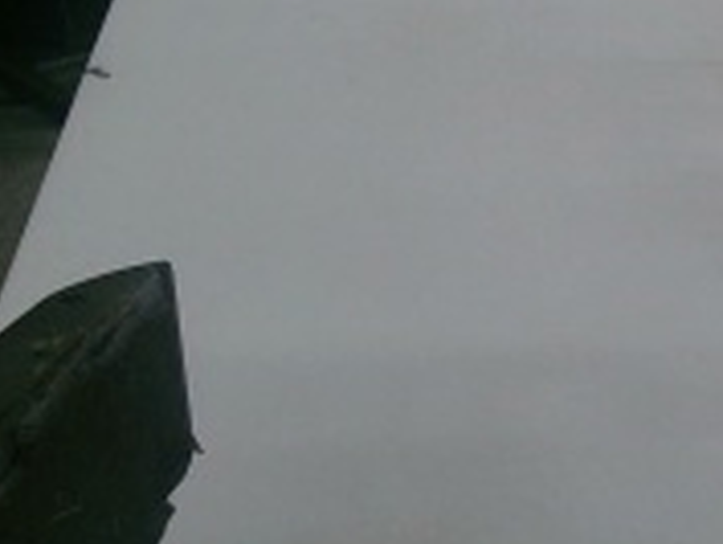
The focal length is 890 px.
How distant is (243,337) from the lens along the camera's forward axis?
205 millimetres

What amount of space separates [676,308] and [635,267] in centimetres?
1.6

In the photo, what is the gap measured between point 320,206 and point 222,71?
72mm

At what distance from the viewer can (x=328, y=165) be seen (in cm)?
24.7

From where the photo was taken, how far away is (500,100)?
0.872 ft

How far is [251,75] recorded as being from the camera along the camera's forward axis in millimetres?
279

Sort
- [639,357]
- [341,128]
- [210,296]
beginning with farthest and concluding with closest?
[341,128] → [210,296] → [639,357]

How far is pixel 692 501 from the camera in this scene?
0.168 m

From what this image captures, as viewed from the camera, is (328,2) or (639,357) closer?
(639,357)

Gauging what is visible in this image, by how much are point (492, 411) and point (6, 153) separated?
51.44 inches

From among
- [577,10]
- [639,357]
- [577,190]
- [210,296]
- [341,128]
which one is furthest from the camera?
[577,10]

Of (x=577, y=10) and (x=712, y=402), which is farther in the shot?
(x=577, y=10)

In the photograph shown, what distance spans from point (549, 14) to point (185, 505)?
0.207 metres

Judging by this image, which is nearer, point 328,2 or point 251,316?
point 251,316

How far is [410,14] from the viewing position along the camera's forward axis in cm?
30.2

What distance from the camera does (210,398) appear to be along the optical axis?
19.3 centimetres

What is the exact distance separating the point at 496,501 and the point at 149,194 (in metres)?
0.125

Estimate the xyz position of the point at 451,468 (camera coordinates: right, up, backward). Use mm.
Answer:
(18, -39, -177)

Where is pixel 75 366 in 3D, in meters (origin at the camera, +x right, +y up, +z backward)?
(-0.023, -0.008, -0.076)

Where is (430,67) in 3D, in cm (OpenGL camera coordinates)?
(2.3, 6.4, -28.0)

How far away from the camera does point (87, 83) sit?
0.914 feet

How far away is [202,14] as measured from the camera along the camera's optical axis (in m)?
0.306

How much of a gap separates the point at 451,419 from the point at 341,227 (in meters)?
0.066
